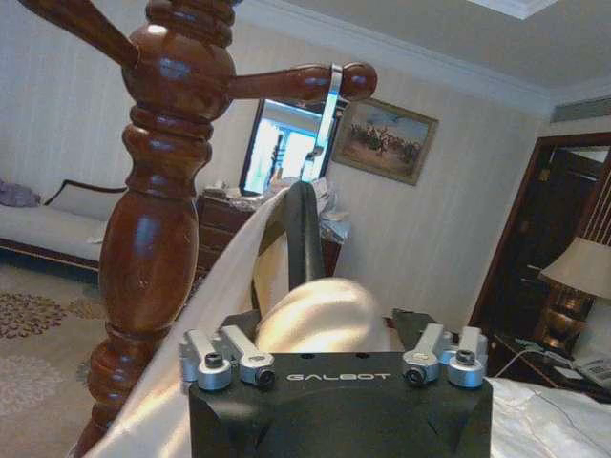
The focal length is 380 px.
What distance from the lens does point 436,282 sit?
368.8 cm

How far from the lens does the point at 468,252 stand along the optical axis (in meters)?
3.64

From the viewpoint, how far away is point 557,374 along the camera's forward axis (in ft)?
6.63

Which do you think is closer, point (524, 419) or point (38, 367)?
point (524, 419)

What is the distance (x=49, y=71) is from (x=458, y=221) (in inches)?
148.69

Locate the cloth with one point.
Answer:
(320, 309)

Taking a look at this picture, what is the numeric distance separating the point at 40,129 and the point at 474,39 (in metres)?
3.53

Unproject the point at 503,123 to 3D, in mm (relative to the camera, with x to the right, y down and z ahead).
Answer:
(1791, -1012, 3411)

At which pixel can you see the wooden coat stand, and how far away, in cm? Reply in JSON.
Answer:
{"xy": [158, 239], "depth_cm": 30.8}

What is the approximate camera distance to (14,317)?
2.20 metres

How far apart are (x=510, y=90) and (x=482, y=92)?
25.9 cm

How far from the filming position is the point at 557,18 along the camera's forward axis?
2.22 m

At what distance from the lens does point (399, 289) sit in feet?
12.06

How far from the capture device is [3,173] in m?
3.15

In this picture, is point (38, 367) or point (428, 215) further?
point (428, 215)

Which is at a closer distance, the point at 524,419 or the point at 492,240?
the point at 524,419

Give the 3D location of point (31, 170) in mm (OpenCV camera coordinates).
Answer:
(-2340, -544, 3167)

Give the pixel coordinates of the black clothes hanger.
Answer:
(304, 230)

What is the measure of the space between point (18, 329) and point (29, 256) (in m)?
1.14

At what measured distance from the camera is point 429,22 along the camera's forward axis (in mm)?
2700
